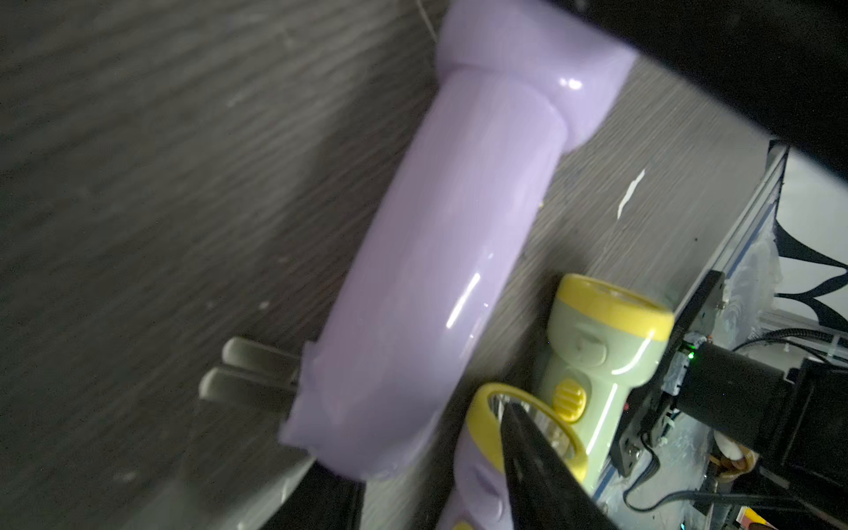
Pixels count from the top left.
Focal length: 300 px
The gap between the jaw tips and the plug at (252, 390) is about 5.3cm.
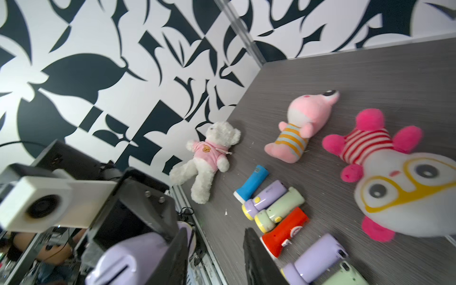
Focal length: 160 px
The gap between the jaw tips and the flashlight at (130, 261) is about 6.3cm.
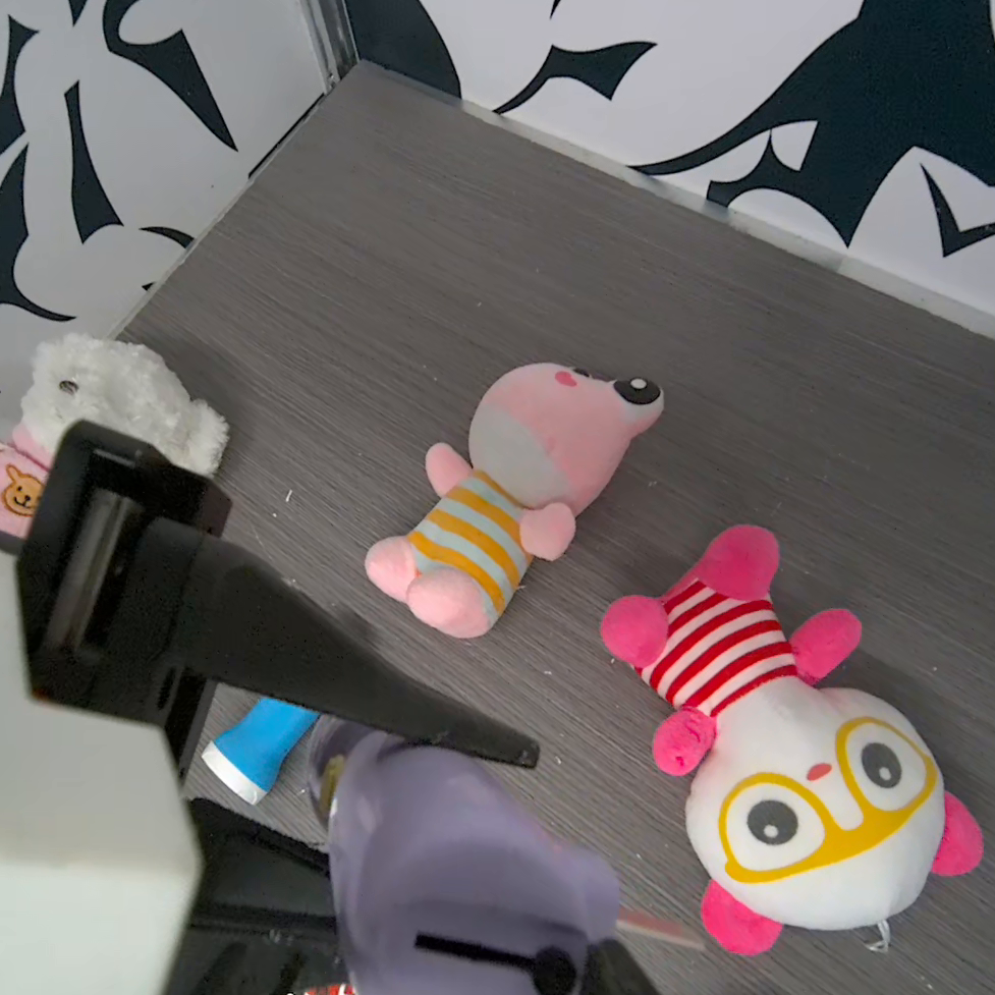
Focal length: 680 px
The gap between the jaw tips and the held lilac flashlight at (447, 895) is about 1.0cm.
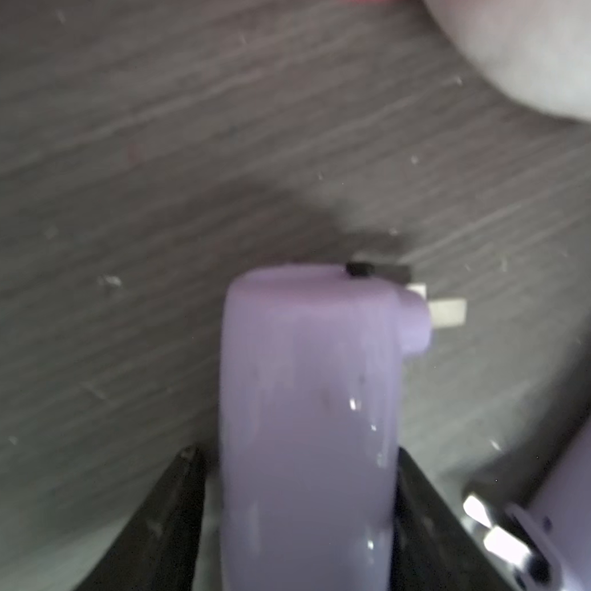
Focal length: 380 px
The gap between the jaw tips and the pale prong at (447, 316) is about 5.7cm.
